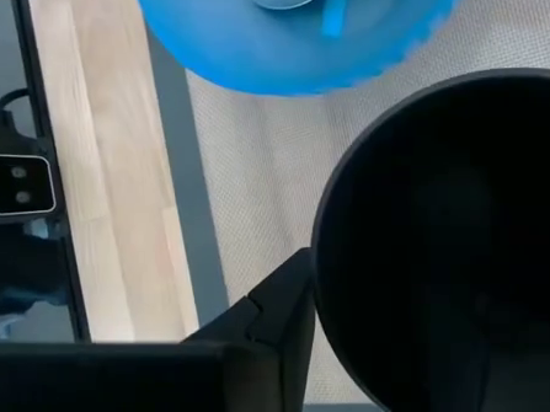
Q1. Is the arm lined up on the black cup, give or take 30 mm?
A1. No.

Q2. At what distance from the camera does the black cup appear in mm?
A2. 137 mm.

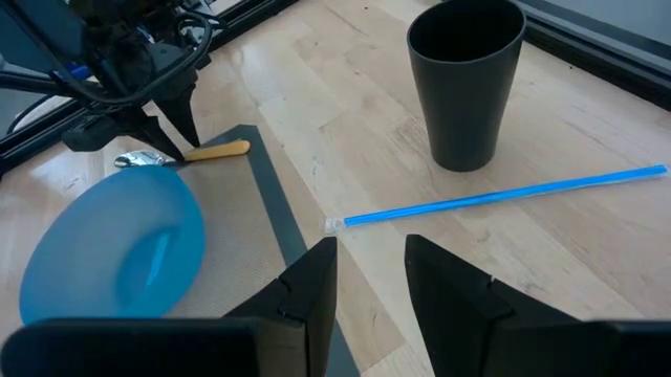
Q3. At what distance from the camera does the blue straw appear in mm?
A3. 263 mm.

